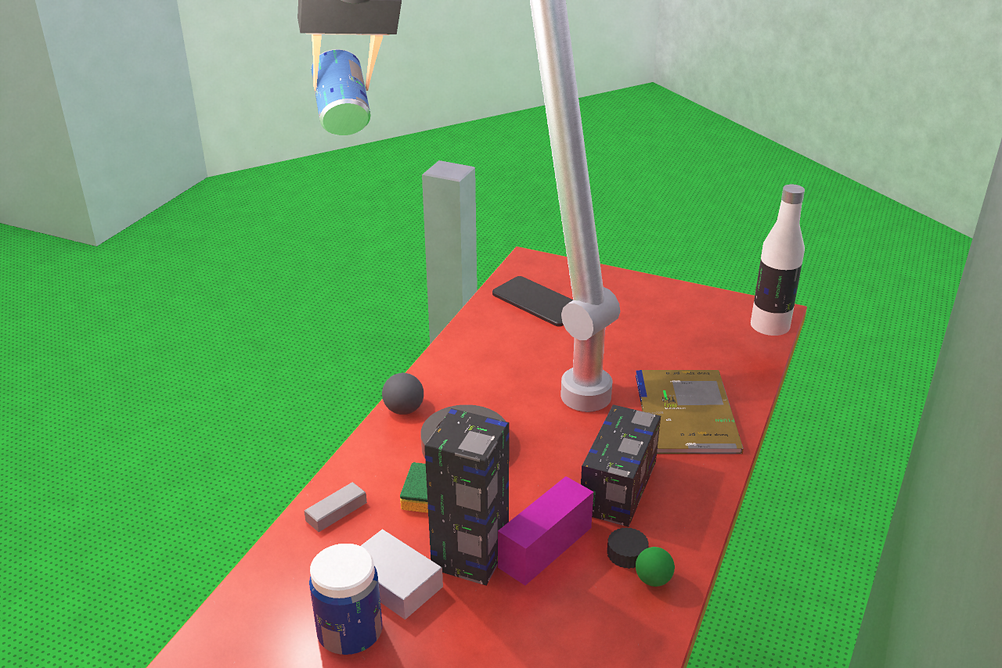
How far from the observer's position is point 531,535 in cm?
111.1

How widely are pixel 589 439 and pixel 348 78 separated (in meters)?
0.63

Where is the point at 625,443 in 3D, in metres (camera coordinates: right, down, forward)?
(0.149, 0.131, 1.210)

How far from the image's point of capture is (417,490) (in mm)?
1219

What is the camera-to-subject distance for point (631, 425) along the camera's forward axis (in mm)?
1239

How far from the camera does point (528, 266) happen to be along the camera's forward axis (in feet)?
5.65

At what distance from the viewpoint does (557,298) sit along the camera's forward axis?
1.62m

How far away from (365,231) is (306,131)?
2.484ft

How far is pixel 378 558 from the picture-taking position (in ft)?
3.67

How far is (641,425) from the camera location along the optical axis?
124.0 cm

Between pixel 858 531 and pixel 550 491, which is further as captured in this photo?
pixel 858 531

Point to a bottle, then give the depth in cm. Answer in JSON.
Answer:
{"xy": [780, 267], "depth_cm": 148.1}

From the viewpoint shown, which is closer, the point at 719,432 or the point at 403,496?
the point at 403,496

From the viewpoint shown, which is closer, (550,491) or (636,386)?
(550,491)

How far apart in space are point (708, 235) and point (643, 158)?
704 millimetres

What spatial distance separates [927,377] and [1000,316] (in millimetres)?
2135

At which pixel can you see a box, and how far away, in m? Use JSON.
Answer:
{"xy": [402, 574], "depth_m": 1.097}

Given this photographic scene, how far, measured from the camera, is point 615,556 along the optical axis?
1.15 m

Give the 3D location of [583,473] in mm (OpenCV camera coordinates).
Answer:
(96, 163, 1184)
